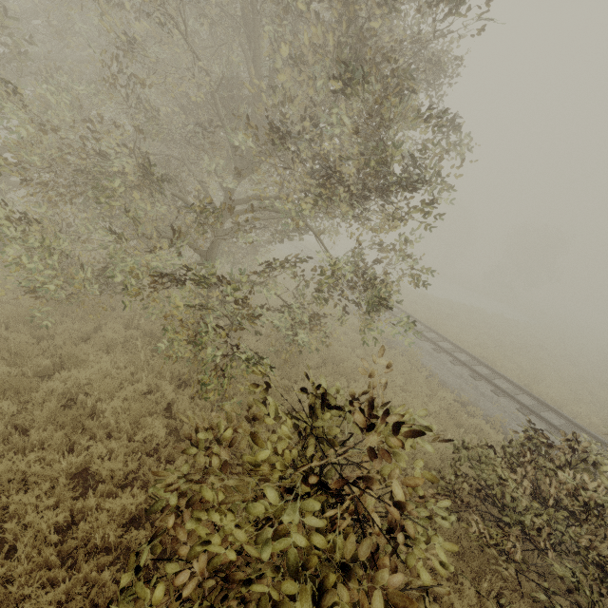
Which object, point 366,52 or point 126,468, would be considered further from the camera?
point 126,468

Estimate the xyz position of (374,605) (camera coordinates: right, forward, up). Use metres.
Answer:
(0.41, 1.76, -1.74)

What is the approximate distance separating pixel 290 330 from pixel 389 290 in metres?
2.89

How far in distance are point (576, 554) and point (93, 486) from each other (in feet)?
24.5

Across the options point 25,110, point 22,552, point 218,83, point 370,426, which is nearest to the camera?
point 370,426

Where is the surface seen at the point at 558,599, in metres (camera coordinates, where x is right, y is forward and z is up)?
(4.50, 5.38, -5.24)

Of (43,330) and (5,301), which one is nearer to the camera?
(43,330)

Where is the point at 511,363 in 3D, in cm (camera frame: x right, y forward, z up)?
(1178, 1725, -337)

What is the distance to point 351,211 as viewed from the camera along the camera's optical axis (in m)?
5.26

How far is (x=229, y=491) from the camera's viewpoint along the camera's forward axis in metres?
2.78

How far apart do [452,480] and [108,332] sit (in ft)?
27.8

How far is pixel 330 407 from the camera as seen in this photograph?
3051 millimetres

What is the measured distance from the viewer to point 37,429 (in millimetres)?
5273

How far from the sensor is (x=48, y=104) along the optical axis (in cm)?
744

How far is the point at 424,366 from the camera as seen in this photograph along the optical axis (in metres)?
12.2

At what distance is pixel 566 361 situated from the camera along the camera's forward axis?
22641 mm

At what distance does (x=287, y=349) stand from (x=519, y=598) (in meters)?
6.43

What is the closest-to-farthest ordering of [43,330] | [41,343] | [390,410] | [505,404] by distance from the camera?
1. [390,410]
2. [41,343]
3. [43,330]
4. [505,404]

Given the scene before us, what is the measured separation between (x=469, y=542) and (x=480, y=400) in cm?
639

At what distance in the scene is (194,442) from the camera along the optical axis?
3697 millimetres

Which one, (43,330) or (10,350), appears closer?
(10,350)

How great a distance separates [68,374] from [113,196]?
3.85 metres
